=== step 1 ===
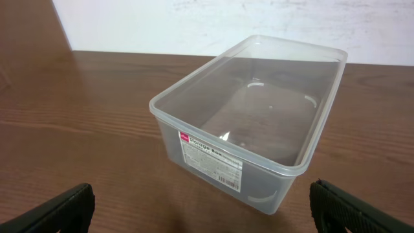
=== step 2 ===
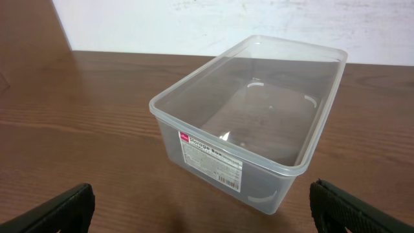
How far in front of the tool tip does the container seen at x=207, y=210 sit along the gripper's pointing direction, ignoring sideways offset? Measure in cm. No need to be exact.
10 cm.

